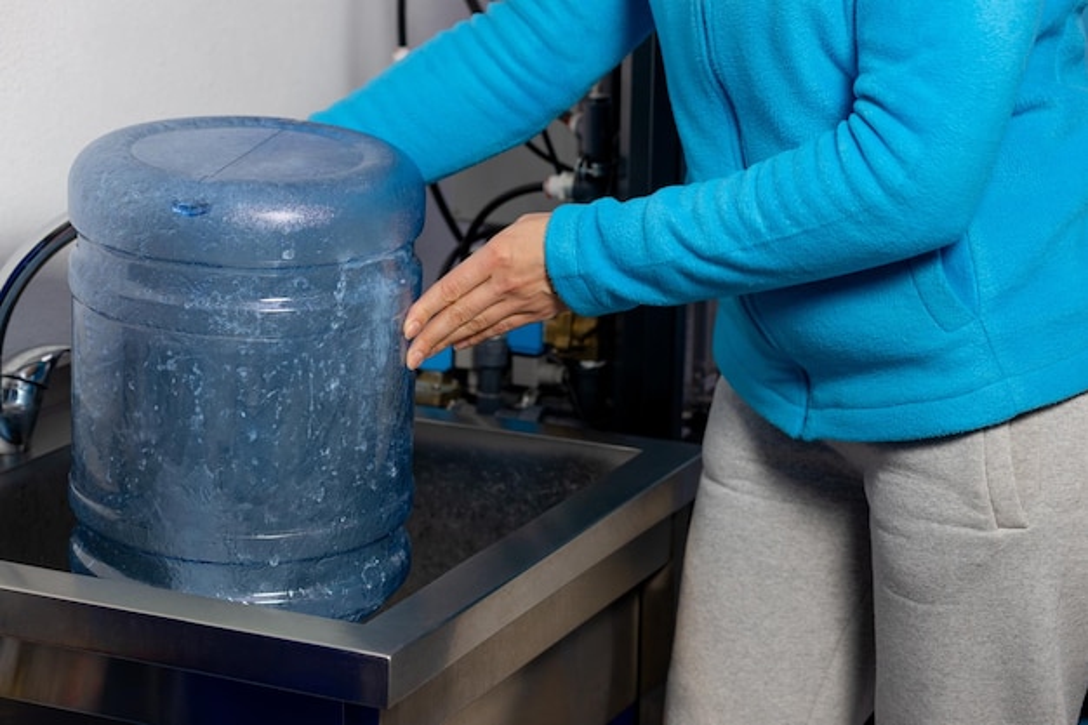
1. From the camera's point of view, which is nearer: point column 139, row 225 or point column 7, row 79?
point column 139, row 225
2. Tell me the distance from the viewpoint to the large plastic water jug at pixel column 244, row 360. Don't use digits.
six feet
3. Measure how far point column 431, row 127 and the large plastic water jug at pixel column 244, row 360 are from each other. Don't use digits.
one foot
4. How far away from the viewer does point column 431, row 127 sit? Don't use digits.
seven feet
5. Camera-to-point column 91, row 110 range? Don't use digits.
eight feet
